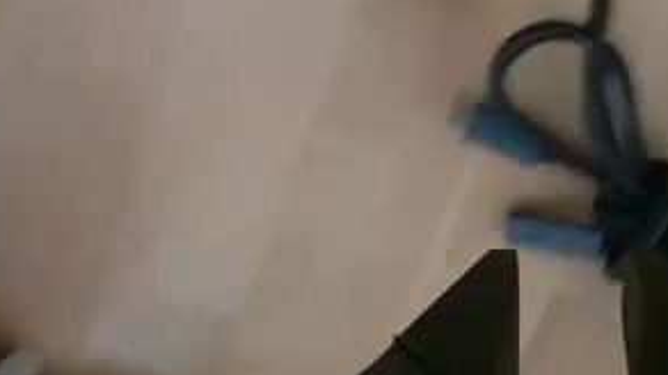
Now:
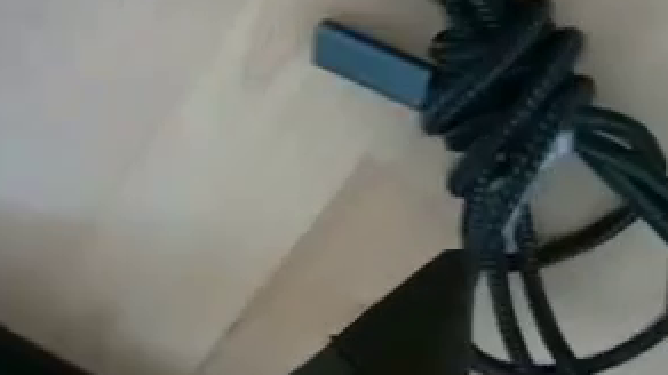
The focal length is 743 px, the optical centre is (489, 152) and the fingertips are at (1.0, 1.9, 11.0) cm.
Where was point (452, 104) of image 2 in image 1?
[620, 255]
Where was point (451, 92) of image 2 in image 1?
[619, 248]
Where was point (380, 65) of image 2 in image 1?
[559, 236]
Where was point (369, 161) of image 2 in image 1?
[560, 298]
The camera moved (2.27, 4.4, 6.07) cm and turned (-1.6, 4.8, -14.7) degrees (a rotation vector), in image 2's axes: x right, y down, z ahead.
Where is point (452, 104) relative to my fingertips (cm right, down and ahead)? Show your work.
Same point in image 1: (620, 255)
Lens distortion: small
With the camera's turn undone = (620, 255) rotated by (1.6, -4.8, 14.7) degrees = (530, 255)
Parallax in y = 255 - 104 = 151 px
Pixels from centre = 255 - 152 = 103 px
Depth = (focal length * move down - pixels from centre * move ahead) / parallax = (743 * 4.4 - 103 * 6.07) / 151 = (3269.2 - 625.21) / 151 = 2643.99 / 151 = 17.5 cm
Right of the camera = (x - centre x) * depth / focal length = (452 - 489) * 17.5 / 743 = -0.9 cm
Down from the camera = (y - centre y) * depth / focal length = (104 - 152) * 17.5 / 743 = -1.1 cm
From the fingertips = (right, down, depth) - fingertips = (-0.9, -1.1, 17.5) - (1.0, 1.9, 11.0) = (-1.9, -3.0, 6.5) cm
Between the fingers? no
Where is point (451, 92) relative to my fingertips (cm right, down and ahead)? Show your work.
Same point in image 1: (619, 248)
Lens distortion: small
With the camera's turn undone = (619, 248) rotated by (1.6, -4.8, 14.7) degrees = (530, 248)
Parallax in y = 248 - 92 = 156 px
Pixels from centre = 248 - 152 = 96 px
Depth = (focal length * move down - pixels from centre * move ahead) / parallax = (743 * 4.4 - 96 * 6.07) / 156 = (3269.2 - 582.72) / 156 = 2686.48 / 156 = 17.2 cm
Right of the camera = (x - centre x) * depth / focal length = (451 - 489) * 17.2 / 743 = -0.9 cm
Down from the camera = (y - centre y) * depth / focal length = (92 - 152) * 17.2 / 743 = -1.4 cm
From the fingertips = (right, down, depth) - fingertips = (-0.9, -1.4, 17.2) - (1.0, 1.9, 11.0) = (-1.9, -3.3, 6.2) cm
Between the fingers? no
